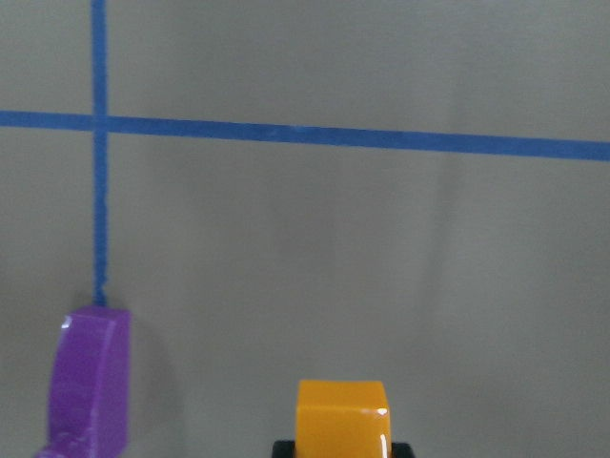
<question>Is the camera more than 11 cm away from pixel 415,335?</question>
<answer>yes</answer>
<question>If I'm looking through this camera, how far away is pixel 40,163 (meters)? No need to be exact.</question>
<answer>around 0.28 m</answer>
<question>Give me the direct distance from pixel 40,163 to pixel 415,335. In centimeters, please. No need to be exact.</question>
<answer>around 26 cm</answer>
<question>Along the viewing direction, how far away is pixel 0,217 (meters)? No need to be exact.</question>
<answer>around 0.29 m</answer>
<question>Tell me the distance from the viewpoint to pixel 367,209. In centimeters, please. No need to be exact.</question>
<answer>around 25 cm</answer>
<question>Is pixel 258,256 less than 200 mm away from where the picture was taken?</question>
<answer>no</answer>
